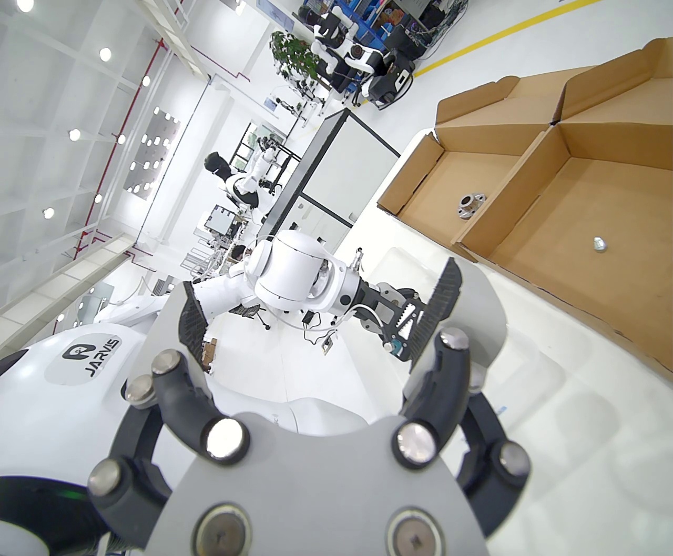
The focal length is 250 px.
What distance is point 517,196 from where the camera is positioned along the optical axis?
362 mm

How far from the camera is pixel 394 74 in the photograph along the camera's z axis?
8.624 ft

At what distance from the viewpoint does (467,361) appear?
7.0cm

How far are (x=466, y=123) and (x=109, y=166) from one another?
594.8 centimetres

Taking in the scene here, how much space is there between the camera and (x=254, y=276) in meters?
0.355

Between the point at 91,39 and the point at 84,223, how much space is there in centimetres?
307.4

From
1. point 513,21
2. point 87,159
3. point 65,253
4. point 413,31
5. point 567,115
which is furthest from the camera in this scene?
point 65,253

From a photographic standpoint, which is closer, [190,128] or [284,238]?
[284,238]

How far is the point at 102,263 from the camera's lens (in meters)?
4.735

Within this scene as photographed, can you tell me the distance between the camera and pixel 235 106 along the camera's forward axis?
4.141 meters

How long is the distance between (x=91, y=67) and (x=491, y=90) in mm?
4943

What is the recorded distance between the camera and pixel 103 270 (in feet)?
15.591

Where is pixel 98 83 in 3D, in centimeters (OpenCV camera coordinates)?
(-322.1, -273.9, 338.9)

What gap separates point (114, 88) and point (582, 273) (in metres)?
5.673

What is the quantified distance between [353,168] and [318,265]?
0.793 meters

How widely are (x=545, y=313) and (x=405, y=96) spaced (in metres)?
3.413

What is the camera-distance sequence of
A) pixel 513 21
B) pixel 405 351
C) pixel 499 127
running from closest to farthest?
pixel 405 351 < pixel 499 127 < pixel 513 21

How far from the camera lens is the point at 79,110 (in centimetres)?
334.4

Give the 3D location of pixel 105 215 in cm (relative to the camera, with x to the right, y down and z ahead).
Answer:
(-437.4, -116.0, 501.5)

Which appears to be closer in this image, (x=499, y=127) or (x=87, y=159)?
(x=499, y=127)

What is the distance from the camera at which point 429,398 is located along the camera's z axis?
0.063 m

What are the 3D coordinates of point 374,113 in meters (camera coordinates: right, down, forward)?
(0.736, -2.238, 3.468)
